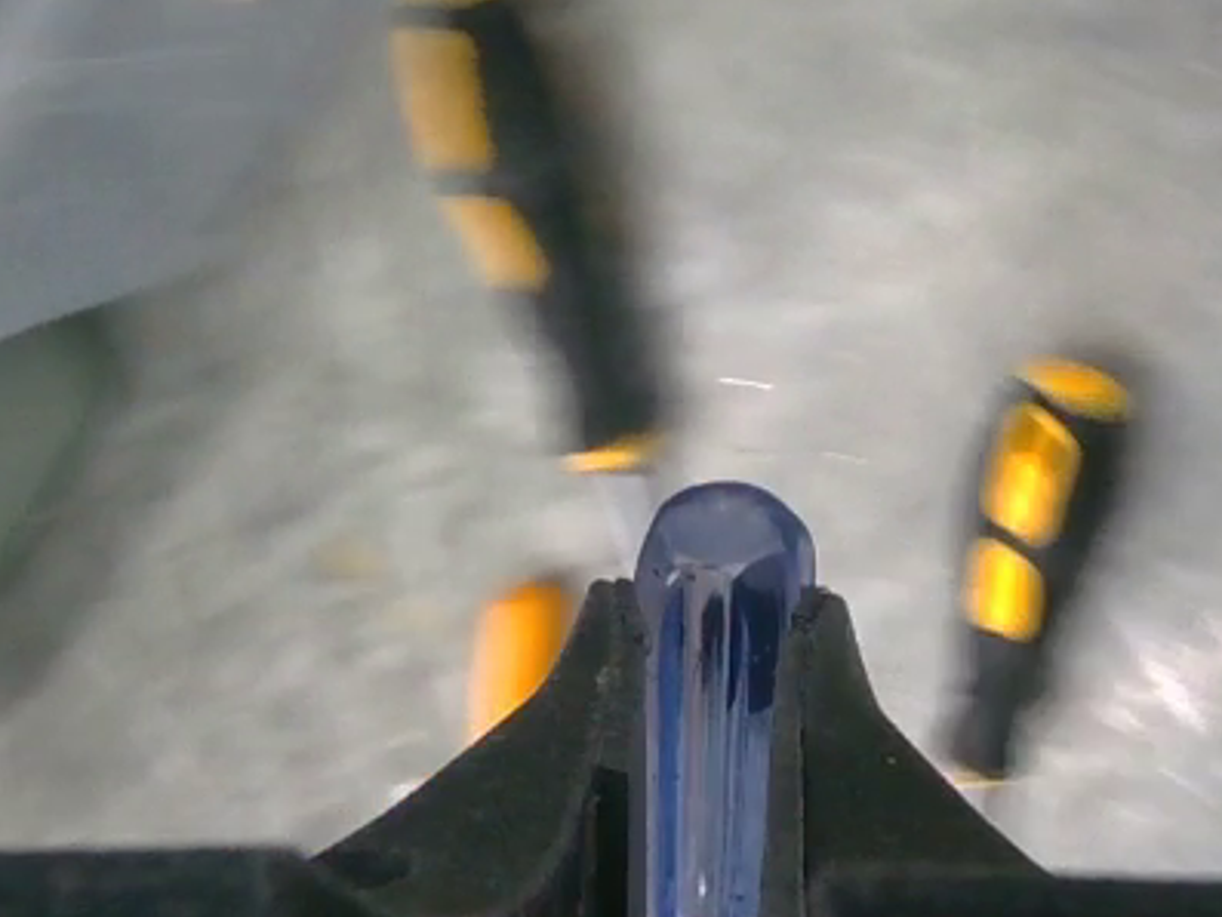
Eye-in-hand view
I'm curious how wide the black-and-yellow screwdriver at [1060, 413] is. [centimeters] 2.3
distance from camera to the black-and-yellow screwdriver at [1060, 413], in centimeters? 25.5
Give me a length estimate for the black-and-yellow screwdriver at [1060, 413]. [centimeters] 8.7
Estimate how far from the lens the blue translucent-handled screwdriver at [715, 613] is. [centimeters] 12.0
